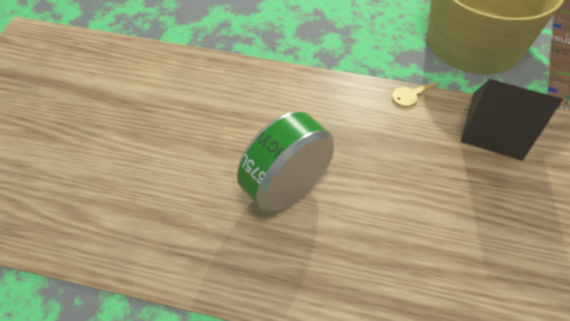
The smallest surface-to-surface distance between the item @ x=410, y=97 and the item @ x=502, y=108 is 1.5 inches.
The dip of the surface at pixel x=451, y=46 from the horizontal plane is 83 deg.
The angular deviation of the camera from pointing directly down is 36 deg.
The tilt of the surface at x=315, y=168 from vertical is 0 deg.
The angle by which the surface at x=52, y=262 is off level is 0 deg.
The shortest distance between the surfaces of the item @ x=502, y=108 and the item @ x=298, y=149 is 5.3 inches.
